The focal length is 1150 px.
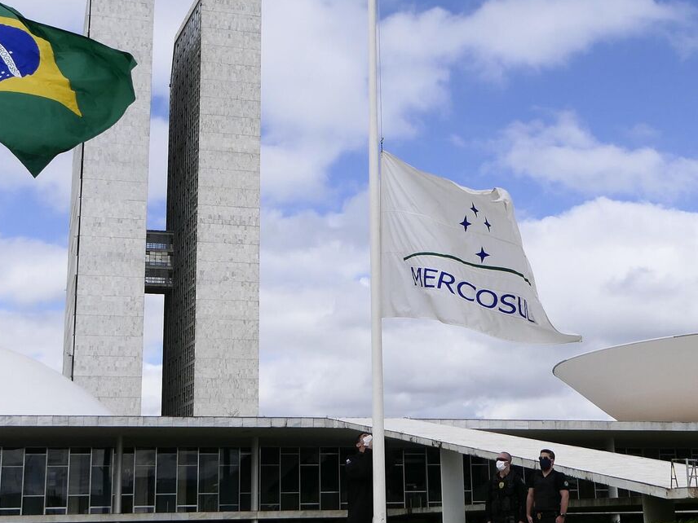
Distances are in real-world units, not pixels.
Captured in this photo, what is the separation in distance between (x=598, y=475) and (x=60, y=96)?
14.4 meters

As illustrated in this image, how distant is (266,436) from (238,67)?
40.8 m

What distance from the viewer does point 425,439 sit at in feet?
92.8

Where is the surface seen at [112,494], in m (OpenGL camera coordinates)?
(-6.93, -6.83, -33.66)

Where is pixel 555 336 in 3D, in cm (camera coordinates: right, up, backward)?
(176, -64, -978)

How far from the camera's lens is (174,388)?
7548 centimetres

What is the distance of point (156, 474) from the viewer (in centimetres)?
3421

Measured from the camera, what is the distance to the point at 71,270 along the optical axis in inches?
2681

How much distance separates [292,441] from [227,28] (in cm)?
4204

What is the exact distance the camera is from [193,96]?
7307 centimetres

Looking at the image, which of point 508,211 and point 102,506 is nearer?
point 508,211

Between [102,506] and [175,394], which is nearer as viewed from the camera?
[102,506]

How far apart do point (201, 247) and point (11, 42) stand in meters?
59.2

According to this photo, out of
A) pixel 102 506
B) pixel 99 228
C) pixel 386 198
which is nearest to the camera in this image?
pixel 386 198

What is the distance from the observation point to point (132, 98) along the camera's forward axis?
10.6 meters

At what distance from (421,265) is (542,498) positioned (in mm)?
3728

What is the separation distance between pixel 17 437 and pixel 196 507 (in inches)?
225

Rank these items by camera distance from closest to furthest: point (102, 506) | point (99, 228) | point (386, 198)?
point (386, 198) → point (102, 506) → point (99, 228)

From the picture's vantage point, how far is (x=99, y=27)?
6881cm

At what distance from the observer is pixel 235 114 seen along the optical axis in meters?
70.6

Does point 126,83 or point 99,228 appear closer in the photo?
point 126,83

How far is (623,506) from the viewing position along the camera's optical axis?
35.1 metres

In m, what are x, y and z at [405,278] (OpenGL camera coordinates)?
(0.45, -0.13, -9.09)
